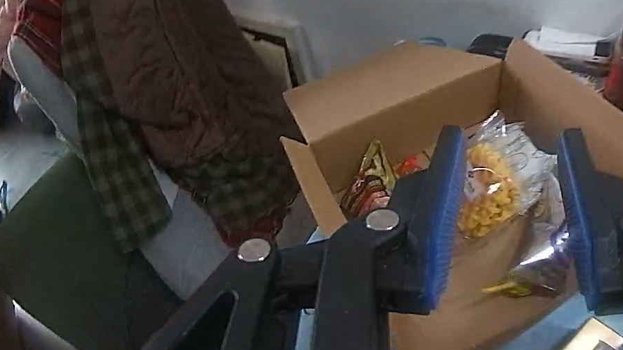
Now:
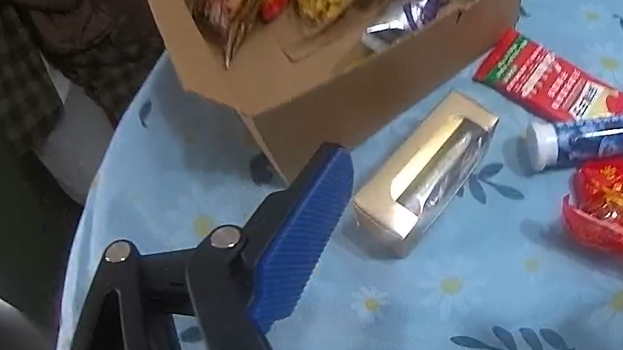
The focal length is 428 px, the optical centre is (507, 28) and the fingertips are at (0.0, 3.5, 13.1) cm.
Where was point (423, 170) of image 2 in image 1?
out of view
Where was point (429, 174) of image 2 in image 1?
out of view
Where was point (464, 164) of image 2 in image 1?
out of view
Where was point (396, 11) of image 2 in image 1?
[542, 238]
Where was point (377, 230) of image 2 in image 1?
out of view
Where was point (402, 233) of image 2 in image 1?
out of view
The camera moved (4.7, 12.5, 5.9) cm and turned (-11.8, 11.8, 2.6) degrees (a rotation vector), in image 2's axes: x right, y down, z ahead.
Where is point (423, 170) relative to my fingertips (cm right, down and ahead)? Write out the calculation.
Same point in image 1: out of view, so can't triangulate
Depth by eye ≈ 22.7 cm
Right of the camera ≈ -4.7 cm
Down from the camera ≈ 8.0 cm
Offset = (right, down, depth) - fingertips = (-4.7, 8.0, 22.7) - (0.0, 3.5, 13.1) = (-4.7, 4.5, 9.6) cm
Between the fingers? no
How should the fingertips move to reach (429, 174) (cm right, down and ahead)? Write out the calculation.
Same point in image 1: out of view, so can't triangulate
Depth by eye ≈ 22.7 cm
Right of the camera ≈ -4.4 cm
Down from the camera ≈ 8.2 cm
Offset = (right, down, depth) - fingertips = (-4.4, 8.2, 22.7) - (0.0, 3.5, 13.1) = (-4.4, 4.7, 9.6) cm
Between the fingers? no
